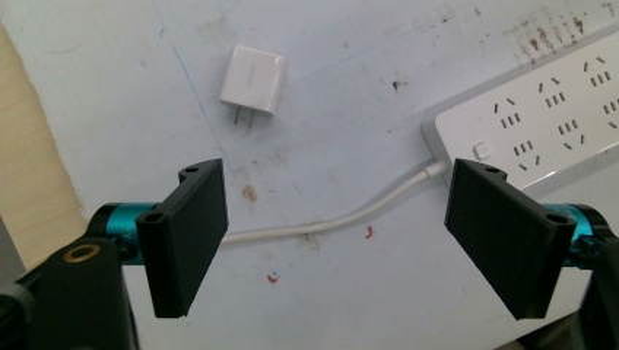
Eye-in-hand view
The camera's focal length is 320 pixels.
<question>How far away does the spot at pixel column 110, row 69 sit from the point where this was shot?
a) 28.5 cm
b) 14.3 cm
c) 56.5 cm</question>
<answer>a</answer>
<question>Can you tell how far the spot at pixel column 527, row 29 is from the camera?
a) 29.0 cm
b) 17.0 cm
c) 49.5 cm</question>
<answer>a</answer>
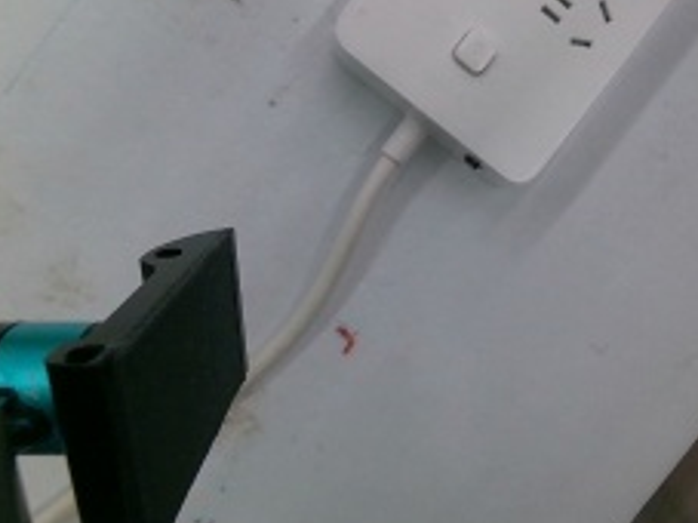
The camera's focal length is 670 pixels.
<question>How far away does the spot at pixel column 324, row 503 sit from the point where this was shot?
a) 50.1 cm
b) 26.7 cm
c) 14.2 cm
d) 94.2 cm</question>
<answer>b</answer>
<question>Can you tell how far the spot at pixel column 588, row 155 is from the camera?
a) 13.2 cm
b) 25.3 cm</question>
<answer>b</answer>
